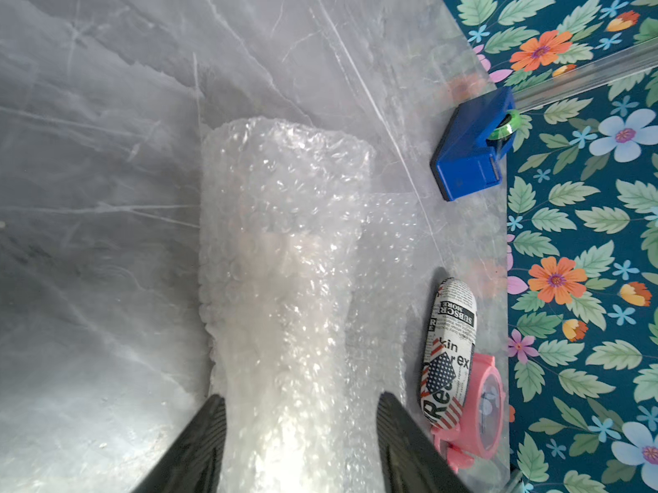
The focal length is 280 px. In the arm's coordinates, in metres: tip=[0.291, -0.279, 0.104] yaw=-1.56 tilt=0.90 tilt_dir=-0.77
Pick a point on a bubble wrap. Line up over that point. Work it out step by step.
Bubble wrap: pixel (285, 181)
Spot straight below the gripper: (204, 357)
Gap right in the picture ~ 0.013 m
Gap up in the picture ~ 0.087 m
Picture right, in the arm's axes = (cos(yaw), sin(yaw)) = (cos(-1.56), sin(-1.56)) = (0.011, -1.000)
Picture up, in the arm's axes = (-sin(yaw), cos(yaw)) = (1.000, 0.011)
Move = gap right * picture right + gap up * picture up = 0.013 * (0.011, -1.000) + 0.087 * (1.000, 0.011) = (0.087, -0.012) m
Target = tip + move = (0.291, -0.279) + (0.087, -0.012) = (0.378, -0.291) m
Length of the move = sqrt(0.087**2 + (-0.012)**2) = 0.088 m
Lined up before the move (within 0.02 m)? 0.088 >= 0.02, so no
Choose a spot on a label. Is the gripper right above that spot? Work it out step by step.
Label: pixel (451, 323)
Spot straight below the gripper: (204, 357)
Gap right in the picture ~ 0.273 m
Gap up in the picture ~ -0.002 m
Picture right, in the arm's axes = (cos(yaw), sin(yaw)) = (cos(-1.56), sin(-1.56)) = (0.011, -1.000)
Picture up, in the arm's axes = (-sin(yaw), cos(yaw)) = (1.000, 0.011)
Move = gap right * picture right + gap up * picture up = 0.273 * (0.011, -1.000) + (-0.002) * (1.000, 0.011) = (0.001, -0.273) m
Target = tip + move = (0.291, -0.279) + (0.001, -0.273) = (0.292, -0.552) m
Length of the move = sqrt(0.001**2 + (-0.273)**2) = 0.273 m
Lined up (within 0.02 m)? 0.273 >= 0.02, so no
